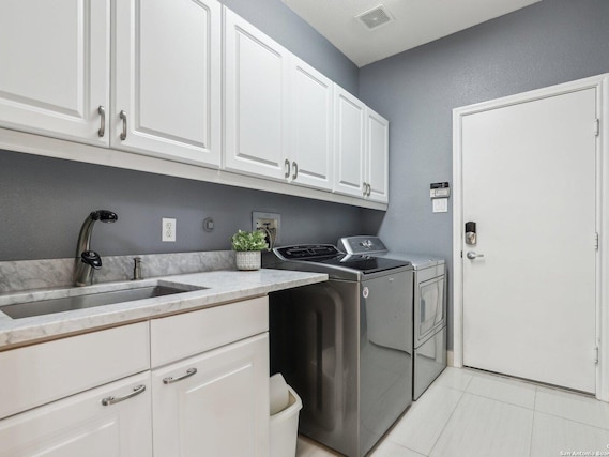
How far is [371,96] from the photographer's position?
123 inches

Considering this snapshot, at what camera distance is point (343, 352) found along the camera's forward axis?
155 centimetres

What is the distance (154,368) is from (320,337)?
91 cm

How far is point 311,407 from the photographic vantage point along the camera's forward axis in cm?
168

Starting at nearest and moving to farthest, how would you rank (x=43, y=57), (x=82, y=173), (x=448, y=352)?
(x=43, y=57) < (x=82, y=173) < (x=448, y=352)

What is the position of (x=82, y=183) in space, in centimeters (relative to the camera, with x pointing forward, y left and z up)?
(130, 91, 18)

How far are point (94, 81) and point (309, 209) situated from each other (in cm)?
167

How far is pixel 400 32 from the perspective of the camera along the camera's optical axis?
2618 millimetres

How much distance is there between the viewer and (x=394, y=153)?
2961mm

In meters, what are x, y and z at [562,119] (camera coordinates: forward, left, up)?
(2.20, -1.83, 0.77)

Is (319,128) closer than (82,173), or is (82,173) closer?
(82,173)

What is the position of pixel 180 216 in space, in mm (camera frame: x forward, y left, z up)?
(1633, 640, 61)

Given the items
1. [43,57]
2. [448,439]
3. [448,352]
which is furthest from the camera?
[448,352]

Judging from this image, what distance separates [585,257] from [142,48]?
2831 millimetres

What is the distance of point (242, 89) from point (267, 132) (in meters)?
0.24

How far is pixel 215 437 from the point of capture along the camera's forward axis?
1042mm

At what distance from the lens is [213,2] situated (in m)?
1.40

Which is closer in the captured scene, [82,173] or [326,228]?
[82,173]

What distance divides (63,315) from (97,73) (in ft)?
2.59

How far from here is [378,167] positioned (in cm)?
276

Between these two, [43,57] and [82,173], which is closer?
[43,57]

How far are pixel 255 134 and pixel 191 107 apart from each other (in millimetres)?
352

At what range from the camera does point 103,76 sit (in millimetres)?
1070
